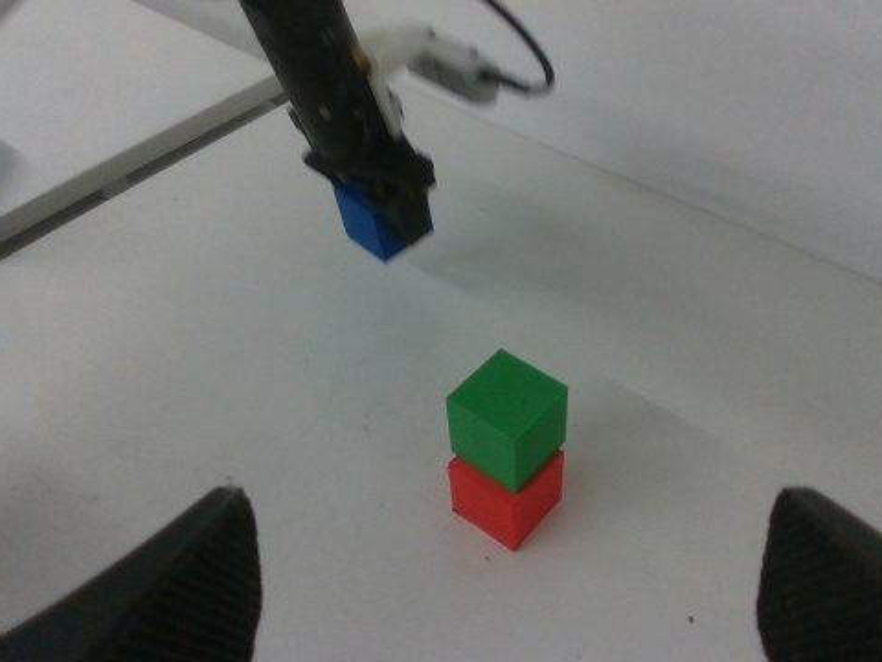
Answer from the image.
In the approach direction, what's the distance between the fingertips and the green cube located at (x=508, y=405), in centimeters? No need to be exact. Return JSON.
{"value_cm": 31}

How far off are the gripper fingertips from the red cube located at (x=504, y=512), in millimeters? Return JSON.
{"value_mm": 378}

